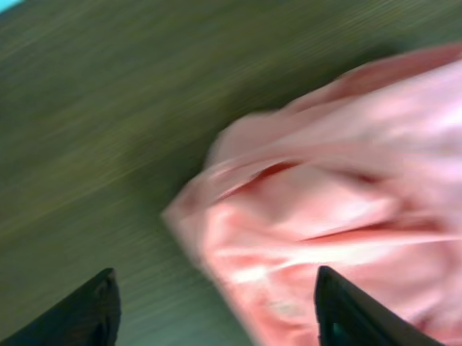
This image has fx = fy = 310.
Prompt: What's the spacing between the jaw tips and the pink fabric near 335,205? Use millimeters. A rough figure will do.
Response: 77 mm

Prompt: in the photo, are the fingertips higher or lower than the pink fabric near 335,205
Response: lower

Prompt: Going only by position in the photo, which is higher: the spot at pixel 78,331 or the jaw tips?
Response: the jaw tips

